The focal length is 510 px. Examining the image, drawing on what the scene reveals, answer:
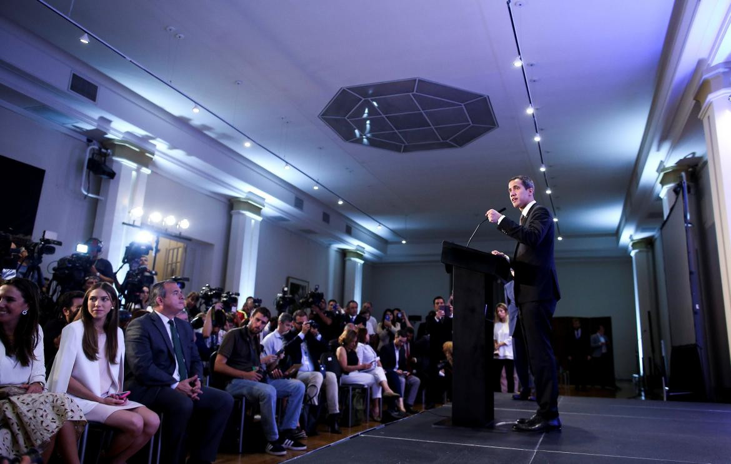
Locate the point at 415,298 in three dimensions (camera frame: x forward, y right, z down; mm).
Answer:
(15906, 1573, 2071)

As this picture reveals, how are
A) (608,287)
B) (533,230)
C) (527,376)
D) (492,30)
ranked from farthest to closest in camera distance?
(608,287) > (492,30) > (527,376) > (533,230)

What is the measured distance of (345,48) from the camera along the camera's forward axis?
5508mm

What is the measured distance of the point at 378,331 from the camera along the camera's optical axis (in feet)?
28.5

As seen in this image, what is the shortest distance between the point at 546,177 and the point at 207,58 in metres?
6.33

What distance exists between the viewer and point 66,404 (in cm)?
226

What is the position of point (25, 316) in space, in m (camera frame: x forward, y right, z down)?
(2.55, -1.70, 0.43)

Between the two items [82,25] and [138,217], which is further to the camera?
[138,217]

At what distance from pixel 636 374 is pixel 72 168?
42.8 feet

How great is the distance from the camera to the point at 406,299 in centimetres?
1600

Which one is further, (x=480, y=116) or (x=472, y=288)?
(x=480, y=116)

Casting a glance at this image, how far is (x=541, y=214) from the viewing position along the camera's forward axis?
98.6 inches

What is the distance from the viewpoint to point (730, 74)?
4.70 metres

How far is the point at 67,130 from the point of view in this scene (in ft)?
21.2

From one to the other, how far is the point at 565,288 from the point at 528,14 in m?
11.2

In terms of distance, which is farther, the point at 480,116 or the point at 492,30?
the point at 480,116

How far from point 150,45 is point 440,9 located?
3.17m

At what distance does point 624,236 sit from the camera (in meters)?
12.1

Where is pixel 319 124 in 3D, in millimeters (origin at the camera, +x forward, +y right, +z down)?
(7414, -669, -1566)

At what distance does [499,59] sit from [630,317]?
35.5ft

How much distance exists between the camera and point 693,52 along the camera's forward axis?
4715 mm

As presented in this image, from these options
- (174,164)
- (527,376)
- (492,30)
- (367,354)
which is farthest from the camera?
(174,164)

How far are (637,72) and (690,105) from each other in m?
0.70
